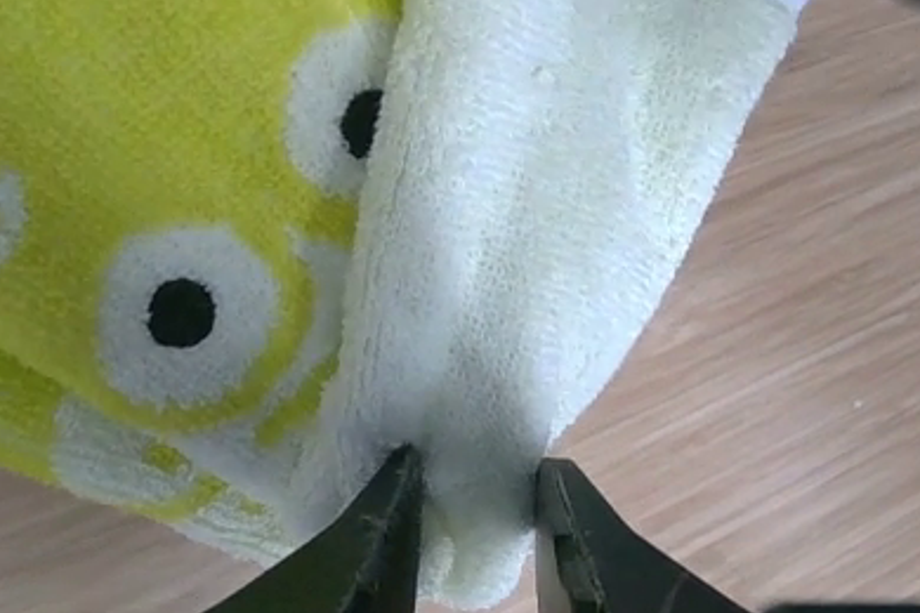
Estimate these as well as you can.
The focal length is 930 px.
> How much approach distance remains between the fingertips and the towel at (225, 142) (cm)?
1.5
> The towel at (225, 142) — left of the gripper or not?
yes
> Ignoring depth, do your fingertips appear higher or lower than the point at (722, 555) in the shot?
higher
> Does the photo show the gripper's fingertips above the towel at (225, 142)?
no
